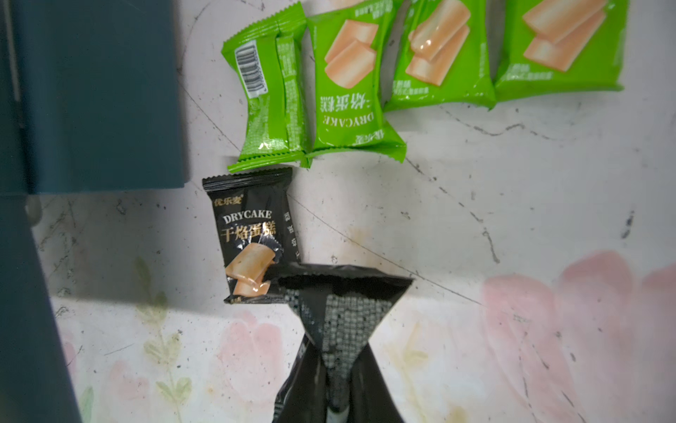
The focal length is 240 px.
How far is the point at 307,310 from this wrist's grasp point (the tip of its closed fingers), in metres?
0.027

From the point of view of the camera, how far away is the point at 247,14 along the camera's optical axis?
15.0 centimetres

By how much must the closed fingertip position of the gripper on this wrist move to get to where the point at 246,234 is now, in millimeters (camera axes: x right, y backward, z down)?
(-51, -42, -36)

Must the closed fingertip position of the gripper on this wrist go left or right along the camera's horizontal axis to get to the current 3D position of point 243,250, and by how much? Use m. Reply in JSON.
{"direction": "left", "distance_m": 0.054}

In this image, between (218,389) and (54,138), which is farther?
(218,389)

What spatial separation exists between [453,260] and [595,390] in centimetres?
9.3

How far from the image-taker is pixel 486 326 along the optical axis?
0.133 metres

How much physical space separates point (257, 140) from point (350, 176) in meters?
0.057

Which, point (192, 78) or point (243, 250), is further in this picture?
point (192, 78)

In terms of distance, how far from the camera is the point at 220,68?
0.519ft

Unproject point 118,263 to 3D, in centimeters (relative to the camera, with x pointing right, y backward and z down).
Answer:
(-18.0, -19.7, 4.3)

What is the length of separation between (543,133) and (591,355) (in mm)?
110

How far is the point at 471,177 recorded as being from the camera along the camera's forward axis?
0.419 feet

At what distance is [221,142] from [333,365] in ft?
0.482

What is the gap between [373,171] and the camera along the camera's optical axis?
0.459ft

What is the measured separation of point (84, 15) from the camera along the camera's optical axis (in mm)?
114

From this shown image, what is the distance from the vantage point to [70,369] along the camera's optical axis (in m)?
0.228

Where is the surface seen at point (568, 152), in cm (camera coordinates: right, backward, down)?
(11.6, -11.7, -2.5)

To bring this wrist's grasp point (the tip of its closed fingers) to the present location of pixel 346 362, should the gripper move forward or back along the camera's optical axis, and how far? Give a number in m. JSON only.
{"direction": "back", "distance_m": 0.021}

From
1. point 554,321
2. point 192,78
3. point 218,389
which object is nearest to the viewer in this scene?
point 554,321

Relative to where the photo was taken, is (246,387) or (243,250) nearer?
(243,250)

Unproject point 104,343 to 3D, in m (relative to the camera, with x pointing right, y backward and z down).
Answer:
(-0.206, -0.212, 0.114)

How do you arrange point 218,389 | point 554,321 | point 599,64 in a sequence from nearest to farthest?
1. point 599,64
2. point 554,321
3. point 218,389

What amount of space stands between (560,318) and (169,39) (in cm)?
27.9

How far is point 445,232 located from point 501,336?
0.204ft

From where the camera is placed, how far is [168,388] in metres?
0.198

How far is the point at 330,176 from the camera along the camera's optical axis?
0.482 feet
